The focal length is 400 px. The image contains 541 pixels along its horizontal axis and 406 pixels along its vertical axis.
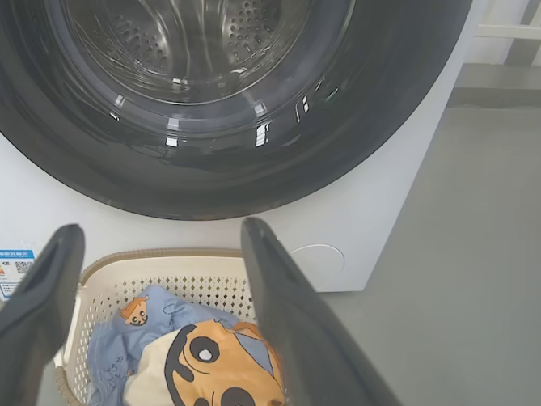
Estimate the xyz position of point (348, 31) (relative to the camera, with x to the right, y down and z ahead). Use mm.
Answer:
(76, -169, 409)

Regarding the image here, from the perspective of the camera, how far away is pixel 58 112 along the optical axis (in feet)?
1.207

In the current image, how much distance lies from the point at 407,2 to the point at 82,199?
0.402 m

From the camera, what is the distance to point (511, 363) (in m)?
0.670

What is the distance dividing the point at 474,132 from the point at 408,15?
3.253 ft

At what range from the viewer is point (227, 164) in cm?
45.0

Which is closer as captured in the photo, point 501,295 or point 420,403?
point 420,403

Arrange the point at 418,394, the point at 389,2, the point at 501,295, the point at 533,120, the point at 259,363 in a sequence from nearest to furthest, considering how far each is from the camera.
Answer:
the point at 389,2
the point at 259,363
the point at 418,394
the point at 501,295
the point at 533,120

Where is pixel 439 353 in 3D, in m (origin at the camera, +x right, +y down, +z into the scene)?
(0.231, 0.211, 0.661)

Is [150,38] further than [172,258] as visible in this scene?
No

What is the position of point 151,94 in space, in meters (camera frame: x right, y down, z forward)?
(-0.133, -0.122, 0.431)

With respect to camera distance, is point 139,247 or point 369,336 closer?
point 139,247

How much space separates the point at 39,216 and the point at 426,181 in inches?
33.40

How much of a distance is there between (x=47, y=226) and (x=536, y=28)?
5.189 ft

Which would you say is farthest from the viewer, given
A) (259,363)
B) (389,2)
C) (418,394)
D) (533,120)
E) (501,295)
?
(533,120)

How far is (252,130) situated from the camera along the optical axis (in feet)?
1.508

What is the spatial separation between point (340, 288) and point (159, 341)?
30.4 cm

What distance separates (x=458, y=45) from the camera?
460 mm

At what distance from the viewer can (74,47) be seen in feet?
1.195

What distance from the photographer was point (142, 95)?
426 millimetres

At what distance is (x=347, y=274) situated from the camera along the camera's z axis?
66.1 centimetres

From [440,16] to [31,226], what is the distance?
0.503m

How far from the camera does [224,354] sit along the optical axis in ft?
1.611
